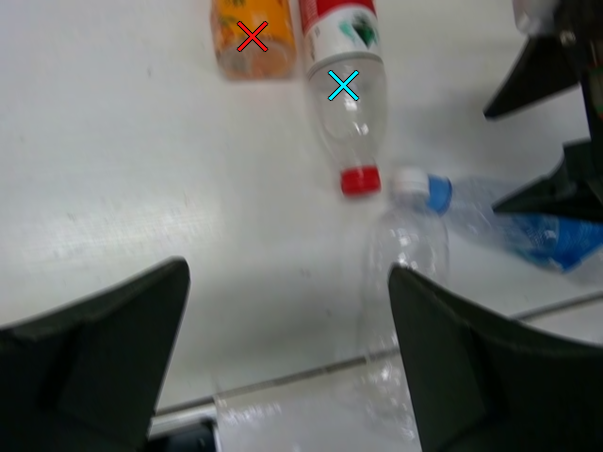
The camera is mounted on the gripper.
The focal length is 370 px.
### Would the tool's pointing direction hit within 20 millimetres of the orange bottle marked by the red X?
no

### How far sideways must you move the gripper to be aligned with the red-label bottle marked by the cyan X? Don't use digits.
thirty-six millimetres right

